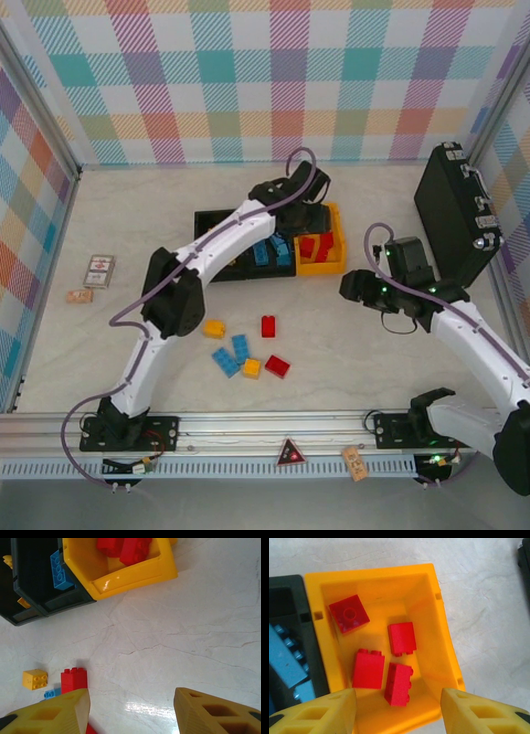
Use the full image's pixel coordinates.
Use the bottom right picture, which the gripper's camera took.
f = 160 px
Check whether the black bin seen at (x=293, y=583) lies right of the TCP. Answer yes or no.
No
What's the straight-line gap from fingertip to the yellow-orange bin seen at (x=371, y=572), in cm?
Roughly 10.7cm
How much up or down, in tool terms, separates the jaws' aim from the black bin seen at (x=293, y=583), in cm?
5.6cm up
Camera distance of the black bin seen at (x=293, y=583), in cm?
Roughly 12.2cm
